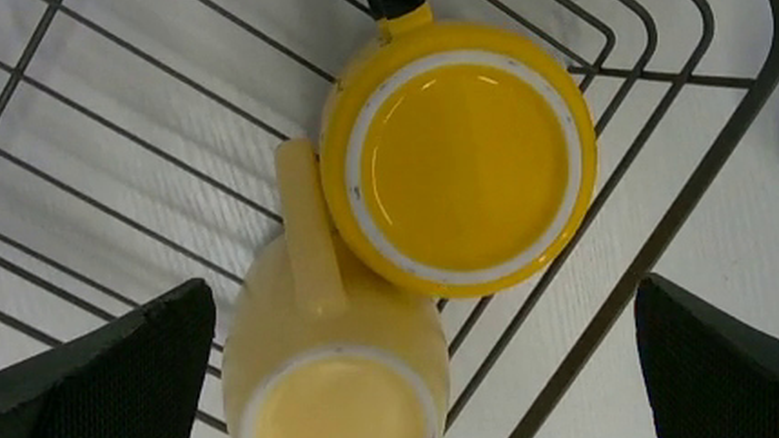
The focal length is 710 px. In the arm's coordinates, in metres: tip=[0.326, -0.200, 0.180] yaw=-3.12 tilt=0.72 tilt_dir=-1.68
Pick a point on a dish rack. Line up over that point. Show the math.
Dish rack: at (86, 35)
Spot straight below the gripper: (397, 233)
Offset right in the picture ≈ -0.116 m
Offset up in the picture ≈ 0.063 m
Picture right, in the arm's axes = (cos(yaw), sin(yaw)) = (cos(-3.12), sin(-3.12)) = (-1.000, -0.022)
Picture up, in the arm's axes = (-sin(yaw), cos(yaw)) = (0.022, -1.000)
Move = offset right × picture right + offset up × picture up = -0.116 × (-1.000, -0.022) + 0.063 × (0.022, -1.000) = (0.117, -0.060) m
Target = tip + move = (0.326, -0.200) + (0.117, -0.060) = (0.443, -0.260) m
Distance to move = √(0.117² + (-0.060)²) = 0.131 m
Already lined up (within 0.02 m)? 0.131 ≥ 0.02, so no
